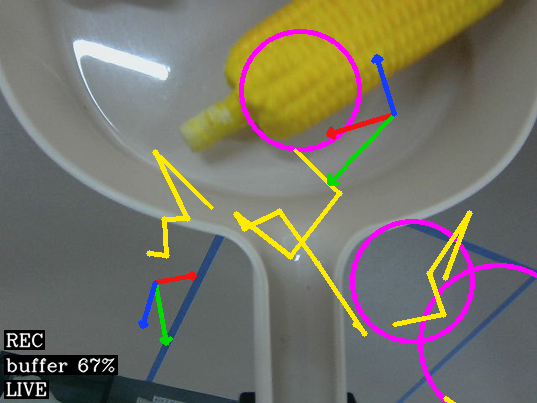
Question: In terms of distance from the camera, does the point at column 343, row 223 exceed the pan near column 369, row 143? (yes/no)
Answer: No.

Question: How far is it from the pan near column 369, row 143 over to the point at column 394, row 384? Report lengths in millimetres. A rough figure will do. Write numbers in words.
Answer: Five hundred forty-nine millimetres.

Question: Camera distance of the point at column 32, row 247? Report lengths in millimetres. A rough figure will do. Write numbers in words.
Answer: Four hundred forty millimetres.

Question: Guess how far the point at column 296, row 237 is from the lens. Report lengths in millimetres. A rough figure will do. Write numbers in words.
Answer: One hundred forty millimetres.

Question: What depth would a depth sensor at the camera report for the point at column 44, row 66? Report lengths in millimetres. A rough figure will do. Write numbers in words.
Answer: One hundred sixty-two millimetres.

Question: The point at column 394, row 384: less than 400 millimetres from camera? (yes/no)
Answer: No.

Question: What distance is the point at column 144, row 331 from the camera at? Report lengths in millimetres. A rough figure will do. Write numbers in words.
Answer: Five hundred twenty-five millimetres.

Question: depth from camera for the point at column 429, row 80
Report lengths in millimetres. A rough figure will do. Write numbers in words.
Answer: One hundred ninety-nine millimetres.

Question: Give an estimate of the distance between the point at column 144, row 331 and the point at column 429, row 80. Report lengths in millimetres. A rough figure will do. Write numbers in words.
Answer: Four hundred seventy-three millimetres.

